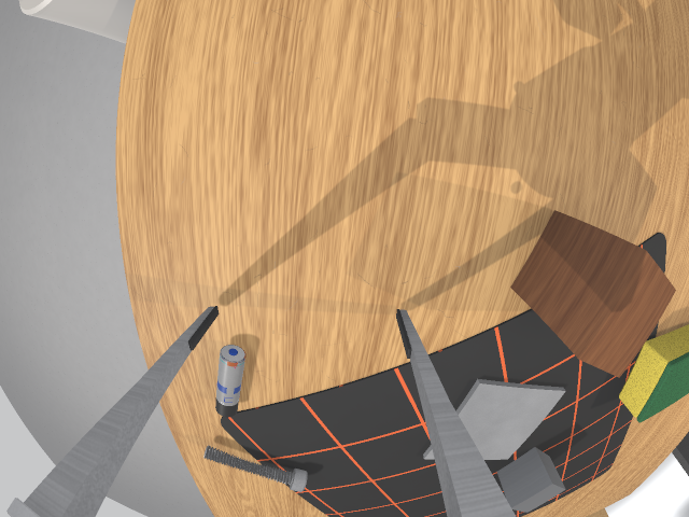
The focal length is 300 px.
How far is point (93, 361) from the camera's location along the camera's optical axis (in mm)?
1435

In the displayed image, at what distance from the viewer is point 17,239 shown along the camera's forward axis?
1.155 m

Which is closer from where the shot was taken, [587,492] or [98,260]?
[587,492]

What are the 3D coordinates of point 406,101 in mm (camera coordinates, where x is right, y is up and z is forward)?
(26, 65, 113)

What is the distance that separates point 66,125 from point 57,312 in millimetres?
1177

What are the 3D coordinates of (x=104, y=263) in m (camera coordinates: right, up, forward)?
(-1.187, -0.024, 1.184)

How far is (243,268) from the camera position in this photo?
5.53 inches

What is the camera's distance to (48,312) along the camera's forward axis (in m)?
1.330

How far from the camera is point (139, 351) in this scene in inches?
53.66

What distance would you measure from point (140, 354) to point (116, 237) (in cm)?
68.0

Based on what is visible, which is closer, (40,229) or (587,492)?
(587,492)

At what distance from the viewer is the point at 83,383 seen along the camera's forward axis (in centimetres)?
153.8

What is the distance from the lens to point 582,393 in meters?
0.170

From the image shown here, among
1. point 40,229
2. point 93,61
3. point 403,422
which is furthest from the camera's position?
point 40,229

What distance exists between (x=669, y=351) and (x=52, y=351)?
286.1 cm

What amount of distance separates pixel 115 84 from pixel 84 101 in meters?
0.222

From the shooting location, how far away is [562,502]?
0.261 m

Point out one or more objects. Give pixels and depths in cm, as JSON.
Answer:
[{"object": "battery", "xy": [229, 379], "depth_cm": 14.8}, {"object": "tile", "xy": [504, 415], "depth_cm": 16.7}, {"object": "block", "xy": [594, 291], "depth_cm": 8.6}, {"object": "cube", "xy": [530, 480], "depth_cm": 17.0}, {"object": "sponge", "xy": [657, 375], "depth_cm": 13.2}, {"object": "bolt", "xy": [282, 476], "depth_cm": 18.5}]
